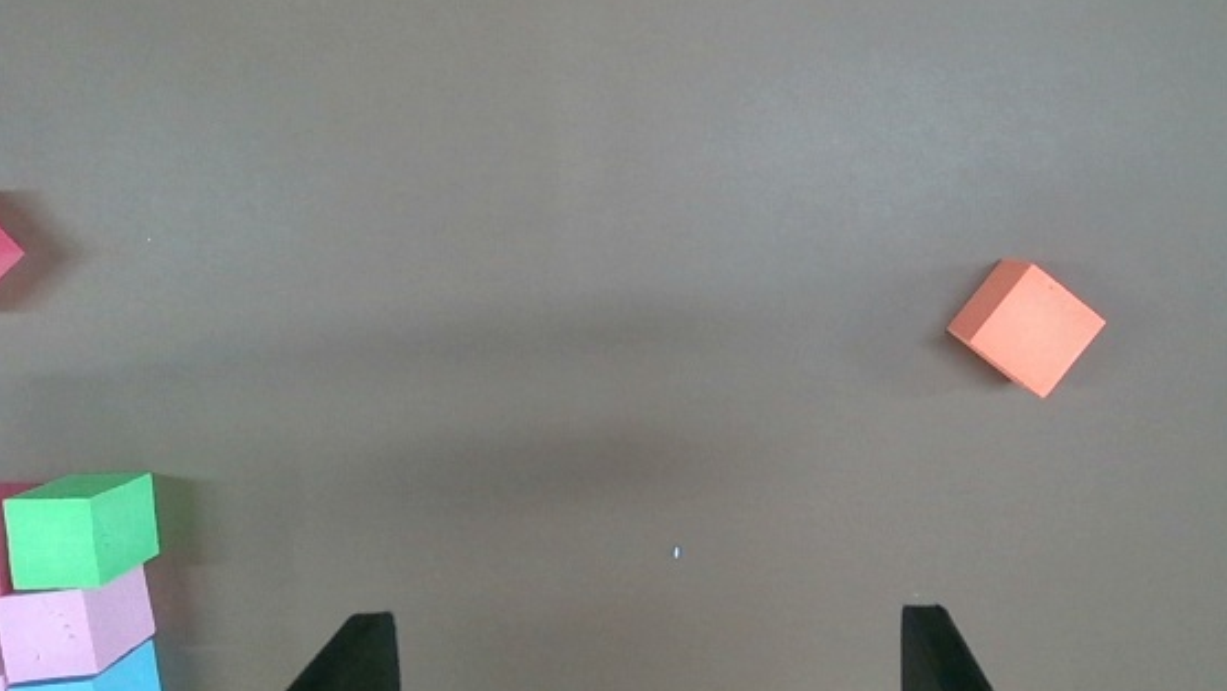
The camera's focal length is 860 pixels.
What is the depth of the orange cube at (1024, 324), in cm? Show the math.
True span: about 7.5 cm
Endpoints: (980, 288), (1073, 363)
Span in pixels = sqrt((1073 - 980)^2 + (363 - 288)^2) = 119 px
Distance = focal length * true span / span in pixels = 860 * 7.5 / 119 = 54.2 cm
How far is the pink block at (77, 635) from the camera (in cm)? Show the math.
True span: about 5.9 cm
Endpoints: (67, 591), (86, 675)
Span in pixels = sqrt((86 - 67)^2 + (675 - 591)^2) = 86 px
Distance = focal length * true span / span in pixels = 860 * 5.9 / 86 = 59.0 cm
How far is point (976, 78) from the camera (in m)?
0.567
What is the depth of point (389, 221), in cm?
58.9
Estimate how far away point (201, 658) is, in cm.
62.9
